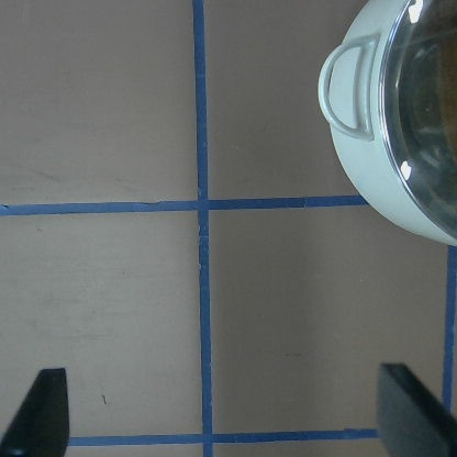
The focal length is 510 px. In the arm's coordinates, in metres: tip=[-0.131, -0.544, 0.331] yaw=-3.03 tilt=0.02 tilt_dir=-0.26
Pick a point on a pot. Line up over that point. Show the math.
Pot: at (397, 95)
Where the gripper would land: (197, 220)
Gap right in the picture ≈ 0.137 m
Gap up in the picture ≈ 0.105 m
Picture right, in the arm's axes = (cos(yaw), sin(yaw)) = (cos(-3.03), sin(-3.03)) = (-0.994, -0.111)
Picture up, in the arm's axes = (-sin(yaw), cos(yaw)) = (0.111, -0.994)
Move = gap right × picture right + gap up × picture up = 0.137 × (-0.994, -0.111) + 0.105 × (0.111, -0.994) = (-0.125, -0.120) m
New position = tip + move = (-0.131, -0.544) + (-0.125, -0.120) = (-0.256, -0.664) m
Distance to move = √((-0.125)² + (-0.120)²) = 0.173 m
Lined up before the move (within 0.02 m)? 0.173 ≥ 0.02, so no
